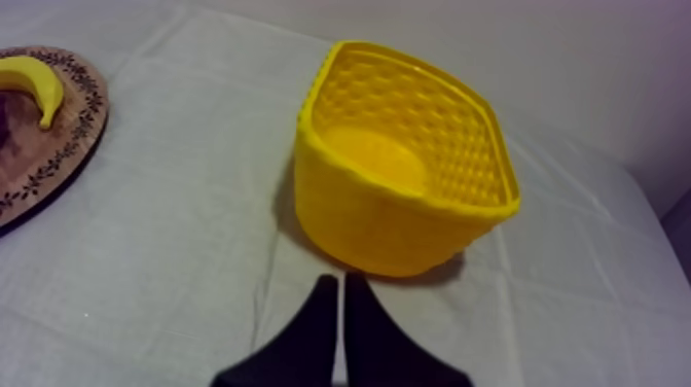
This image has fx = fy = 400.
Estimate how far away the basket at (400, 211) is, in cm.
27.5
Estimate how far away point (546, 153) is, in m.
0.61
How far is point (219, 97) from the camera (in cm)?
42.7
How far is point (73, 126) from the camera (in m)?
0.31
